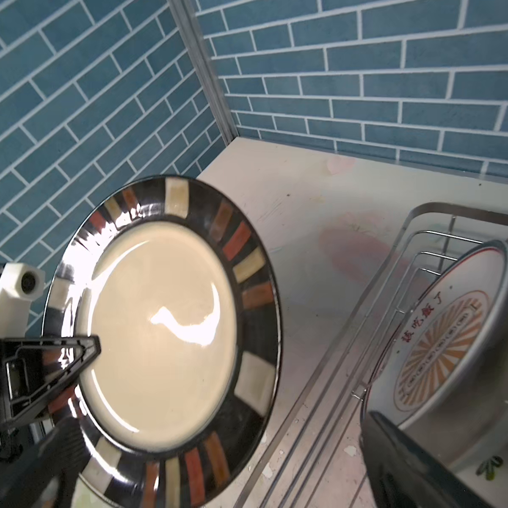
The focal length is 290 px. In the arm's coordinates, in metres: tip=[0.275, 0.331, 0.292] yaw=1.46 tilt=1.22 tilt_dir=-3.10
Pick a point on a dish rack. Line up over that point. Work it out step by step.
Dish rack: at (310, 470)
Spot straight below the gripper: (318, 500)
Offset right in the image ≈ -0.003 m
Offset up in the image ≈ 0.024 m
Image right, in the arm's axes = (cos(yaw), sin(yaw)) = (cos(1.46), sin(1.46)) = (0.111, 0.994)
Image up, in the arm's axes = (-sin(yaw), cos(yaw)) = (-0.994, 0.111)
Move = offset right × image right + offset up × image up = -0.003 × (0.111, 0.994) + 0.024 × (-0.994, 0.111) = (-0.024, 0.000) m
New position = tip + move = (0.275, 0.331) + (-0.024, 0.000) = (0.251, 0.331) m
Length of the move = √((-0.024)² + 0.000²) = 0.024 m
Lined up before moving (within 0.02 m)? 0.024 ≥ 0.02, so no
